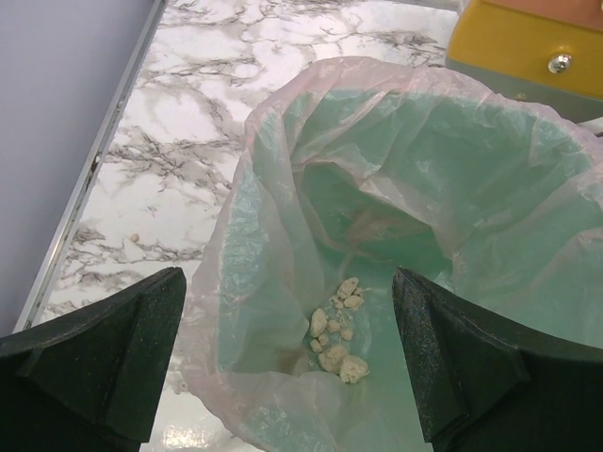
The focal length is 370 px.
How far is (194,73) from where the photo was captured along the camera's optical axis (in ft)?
1.79

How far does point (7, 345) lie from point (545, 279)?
284mm

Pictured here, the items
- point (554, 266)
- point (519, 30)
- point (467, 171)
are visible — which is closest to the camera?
point (554, 266)

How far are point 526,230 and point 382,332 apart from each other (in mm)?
203

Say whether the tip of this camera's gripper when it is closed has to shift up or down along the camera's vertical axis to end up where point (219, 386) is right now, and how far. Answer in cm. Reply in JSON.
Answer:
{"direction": "down", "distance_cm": 5.3}

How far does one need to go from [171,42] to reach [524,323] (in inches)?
23.20

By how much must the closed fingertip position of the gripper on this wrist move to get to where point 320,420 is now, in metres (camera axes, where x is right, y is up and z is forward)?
(0.014, -0.071, 0.025)

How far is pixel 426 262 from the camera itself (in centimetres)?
40.3

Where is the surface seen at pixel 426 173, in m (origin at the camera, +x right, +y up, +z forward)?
(0.093, 0.044, 0.282)

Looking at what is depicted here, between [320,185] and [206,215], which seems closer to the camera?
[320,185]

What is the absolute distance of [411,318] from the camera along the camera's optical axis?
12.6 centimetres

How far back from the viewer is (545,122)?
227mm

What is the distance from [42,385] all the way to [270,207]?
142 millimetres

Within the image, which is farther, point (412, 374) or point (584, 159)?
point (584, 159)

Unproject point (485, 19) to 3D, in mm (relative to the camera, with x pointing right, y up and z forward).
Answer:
(191, 224, 386)

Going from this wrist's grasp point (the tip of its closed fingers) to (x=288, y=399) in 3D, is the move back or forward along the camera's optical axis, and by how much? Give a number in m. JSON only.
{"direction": "forward", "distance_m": 0.023}

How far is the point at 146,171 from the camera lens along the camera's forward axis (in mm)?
491

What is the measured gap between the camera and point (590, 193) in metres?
0.21

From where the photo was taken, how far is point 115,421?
9.5 centimetres

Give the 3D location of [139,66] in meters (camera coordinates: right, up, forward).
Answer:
(-0.248, 0.247, 0.550)

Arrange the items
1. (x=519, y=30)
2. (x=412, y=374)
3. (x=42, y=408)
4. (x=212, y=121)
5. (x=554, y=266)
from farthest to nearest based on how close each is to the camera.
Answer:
(x=212, y=121), (x=519, y=30), (x=554, y=266), (x=412, y=374), (x=42, y=408)

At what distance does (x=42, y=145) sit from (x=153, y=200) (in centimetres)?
14.8

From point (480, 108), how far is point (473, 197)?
0.272 feet

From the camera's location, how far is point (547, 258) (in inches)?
9.85

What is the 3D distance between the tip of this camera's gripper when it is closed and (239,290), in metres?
0.04

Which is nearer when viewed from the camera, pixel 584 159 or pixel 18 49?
pixel 584 159

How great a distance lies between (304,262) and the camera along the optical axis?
0.26 meters
